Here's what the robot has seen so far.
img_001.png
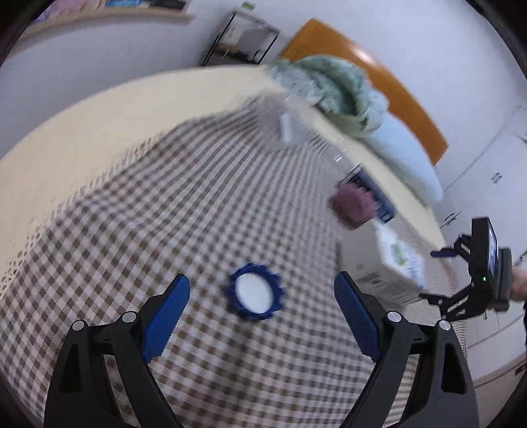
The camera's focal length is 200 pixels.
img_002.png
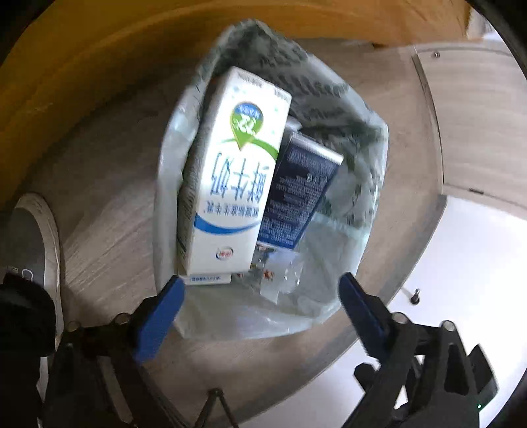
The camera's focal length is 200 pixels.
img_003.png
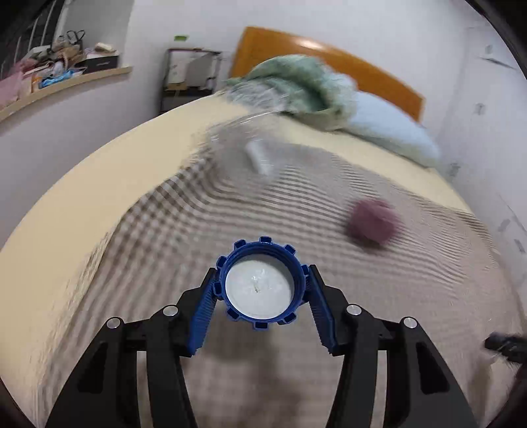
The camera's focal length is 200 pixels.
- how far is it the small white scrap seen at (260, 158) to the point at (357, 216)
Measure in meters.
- roughly 0.172 m
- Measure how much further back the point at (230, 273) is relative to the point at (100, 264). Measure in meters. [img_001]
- roughly 0.060 m
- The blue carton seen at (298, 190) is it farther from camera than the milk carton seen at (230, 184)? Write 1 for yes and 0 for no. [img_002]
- 1
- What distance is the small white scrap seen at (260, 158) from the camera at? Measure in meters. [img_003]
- roughly 0.313 m
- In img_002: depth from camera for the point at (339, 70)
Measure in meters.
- roughly 0.378 m
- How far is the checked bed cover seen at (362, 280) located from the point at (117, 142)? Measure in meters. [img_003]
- roughly 0.515 m
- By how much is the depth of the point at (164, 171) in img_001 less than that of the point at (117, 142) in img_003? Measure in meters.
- 0.135 m
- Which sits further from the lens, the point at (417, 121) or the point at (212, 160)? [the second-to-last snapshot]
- the point at (417, 121)
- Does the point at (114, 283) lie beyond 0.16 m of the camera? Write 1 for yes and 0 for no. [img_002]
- 1
